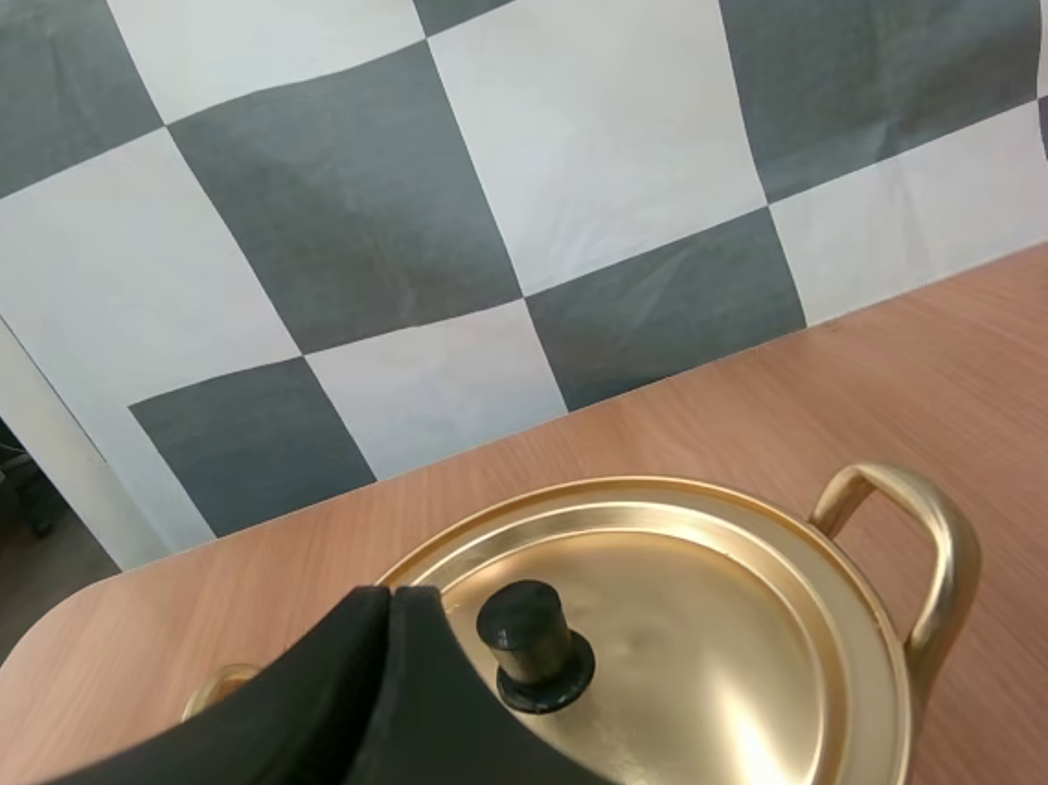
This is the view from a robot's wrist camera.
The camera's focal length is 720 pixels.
the knob tip-to-tip length (m): 0.03
the knob observed depth (m): 0.18
